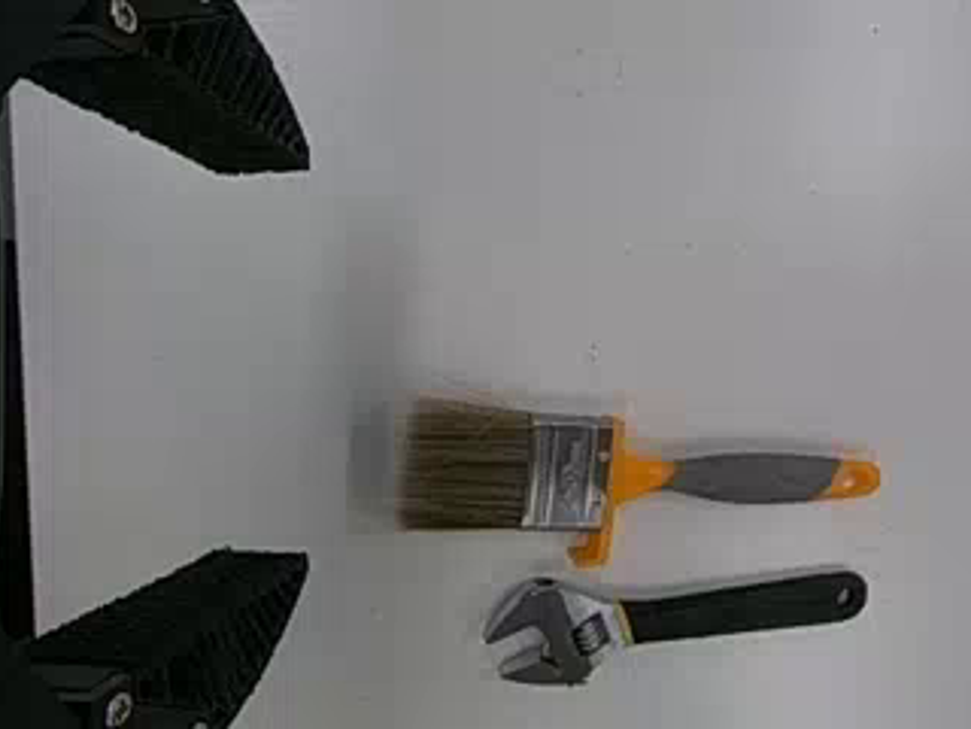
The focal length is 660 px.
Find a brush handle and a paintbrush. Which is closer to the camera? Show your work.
Brush handle: at (738, 478), depth: about 29.5 cm
Paintbrush: at (511, 469), depth: about 26.6 cm
Depths: 26.6 < 29.5
Closer to the camera: paintbrush
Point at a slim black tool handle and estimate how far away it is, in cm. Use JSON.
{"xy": [805, 599], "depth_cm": 31.9}
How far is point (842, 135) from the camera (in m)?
0.30
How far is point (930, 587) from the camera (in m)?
0.35
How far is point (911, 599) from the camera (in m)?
0.35
